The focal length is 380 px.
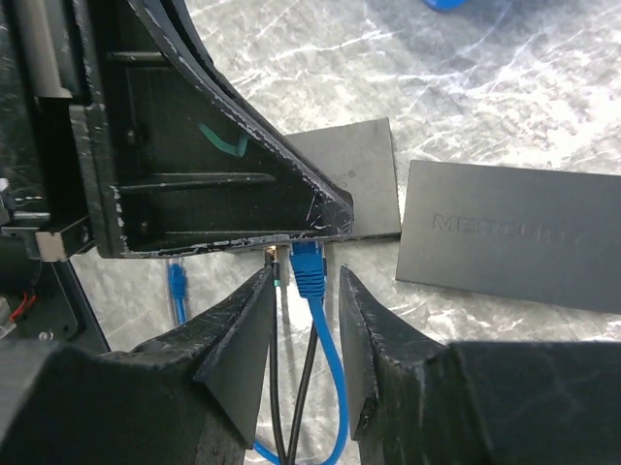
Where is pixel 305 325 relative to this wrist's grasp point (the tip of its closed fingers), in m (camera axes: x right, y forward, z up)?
(-0.006, 0.189, -0.066)

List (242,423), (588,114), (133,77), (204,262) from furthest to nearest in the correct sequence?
(204,262)
(588,114)
(133,77)
(242,423)

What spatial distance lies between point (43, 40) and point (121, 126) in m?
0.028

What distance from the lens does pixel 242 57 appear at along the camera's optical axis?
0.397 meters

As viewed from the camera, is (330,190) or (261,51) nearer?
(330,190)

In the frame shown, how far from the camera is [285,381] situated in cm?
33.5

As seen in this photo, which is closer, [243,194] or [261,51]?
[243,194]

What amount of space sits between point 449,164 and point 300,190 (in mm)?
202

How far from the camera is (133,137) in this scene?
121 mm

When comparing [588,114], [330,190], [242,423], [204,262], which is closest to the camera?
[242,423]

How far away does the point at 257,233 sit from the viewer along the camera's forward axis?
0.142 meters

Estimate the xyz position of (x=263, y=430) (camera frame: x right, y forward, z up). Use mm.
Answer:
(-46, 324, -171)

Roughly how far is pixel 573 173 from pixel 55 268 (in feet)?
1.630

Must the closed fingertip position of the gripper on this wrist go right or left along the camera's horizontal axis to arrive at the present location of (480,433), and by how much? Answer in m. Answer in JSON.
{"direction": "right", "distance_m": 0.018}

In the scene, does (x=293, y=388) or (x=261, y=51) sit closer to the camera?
(x=293, y=388)

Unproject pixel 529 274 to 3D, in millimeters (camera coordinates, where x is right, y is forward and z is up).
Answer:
(155, 277, -32)

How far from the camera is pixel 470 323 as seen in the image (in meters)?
0.305

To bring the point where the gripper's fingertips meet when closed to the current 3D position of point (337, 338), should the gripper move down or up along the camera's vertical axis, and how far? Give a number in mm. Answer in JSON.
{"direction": "down", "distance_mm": 75}

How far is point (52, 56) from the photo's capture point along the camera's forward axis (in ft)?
0.326

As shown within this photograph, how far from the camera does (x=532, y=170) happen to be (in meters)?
0.287

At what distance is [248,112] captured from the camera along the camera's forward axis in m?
0.136

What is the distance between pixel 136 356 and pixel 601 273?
30.6cm

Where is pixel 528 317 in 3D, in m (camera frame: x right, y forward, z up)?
(0.164, 0.295, -0.068)

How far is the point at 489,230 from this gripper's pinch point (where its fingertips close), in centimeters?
19.5

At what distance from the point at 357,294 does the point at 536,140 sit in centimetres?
27.9

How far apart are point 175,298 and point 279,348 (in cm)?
11.5

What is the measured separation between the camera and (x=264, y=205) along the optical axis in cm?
13.9
